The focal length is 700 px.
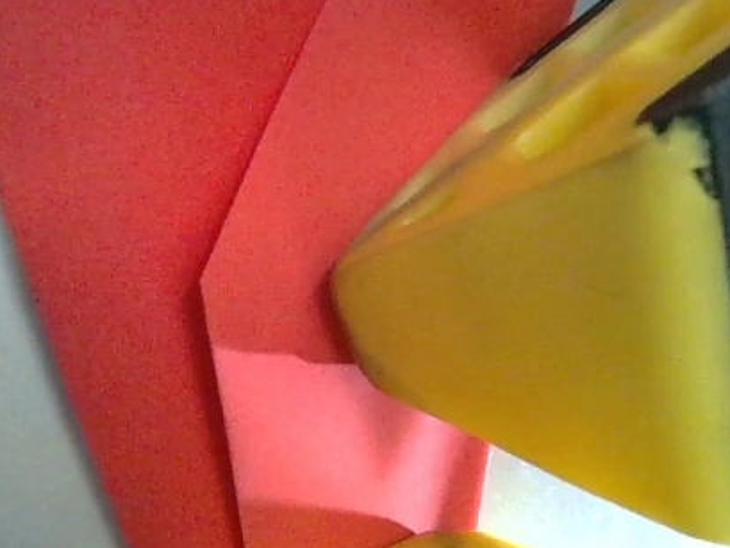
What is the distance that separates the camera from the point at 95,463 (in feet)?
0.215

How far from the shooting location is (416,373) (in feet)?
0.217

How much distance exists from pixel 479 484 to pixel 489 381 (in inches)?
1.49

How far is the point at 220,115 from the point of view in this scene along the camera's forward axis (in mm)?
69

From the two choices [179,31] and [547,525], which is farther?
[547,525]

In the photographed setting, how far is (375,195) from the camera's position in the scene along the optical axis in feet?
0.254

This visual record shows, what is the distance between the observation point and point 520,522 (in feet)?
0.339

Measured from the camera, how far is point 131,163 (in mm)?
64

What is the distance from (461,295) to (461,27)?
1.57 inches

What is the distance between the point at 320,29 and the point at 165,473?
0.047 meters

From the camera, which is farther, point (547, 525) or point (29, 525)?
point (547, 525)

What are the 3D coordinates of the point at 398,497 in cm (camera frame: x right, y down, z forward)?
(0.4, 2.7, 8.4)

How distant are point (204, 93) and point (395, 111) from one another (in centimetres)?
2.1

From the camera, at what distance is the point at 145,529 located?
69 mm

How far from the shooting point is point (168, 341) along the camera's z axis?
0.223 ft

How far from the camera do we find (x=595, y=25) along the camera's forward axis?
0.077 meters

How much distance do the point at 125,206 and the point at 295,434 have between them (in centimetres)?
2.9

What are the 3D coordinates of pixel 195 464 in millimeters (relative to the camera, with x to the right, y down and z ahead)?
(-17, 19, 71)

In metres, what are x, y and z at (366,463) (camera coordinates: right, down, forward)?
(0.000, 0.022, 0.080)

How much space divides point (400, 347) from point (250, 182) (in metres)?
0.022

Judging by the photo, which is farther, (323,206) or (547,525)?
(547,525)
